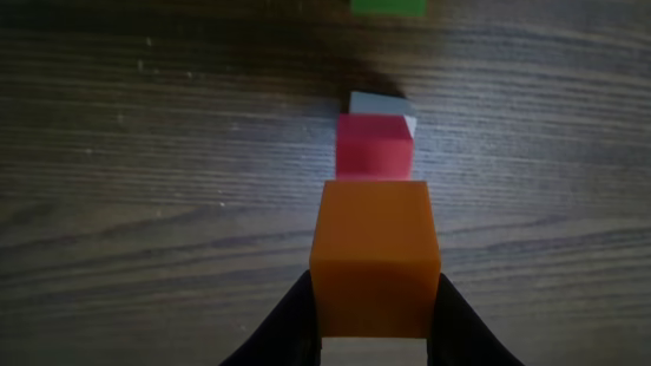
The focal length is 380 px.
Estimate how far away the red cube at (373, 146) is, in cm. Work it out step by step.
True size ≈ 2.5 cm
Opposite edges: (336, 146), (413, 146)
Apparent size = 413 − 336 = 77 px
Distance = focal length × true size / apparent size = 380 × 2.5 / 77 = 12.3 cm
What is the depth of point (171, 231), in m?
0.194
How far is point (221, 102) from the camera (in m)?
0.169
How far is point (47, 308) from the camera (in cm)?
20.9
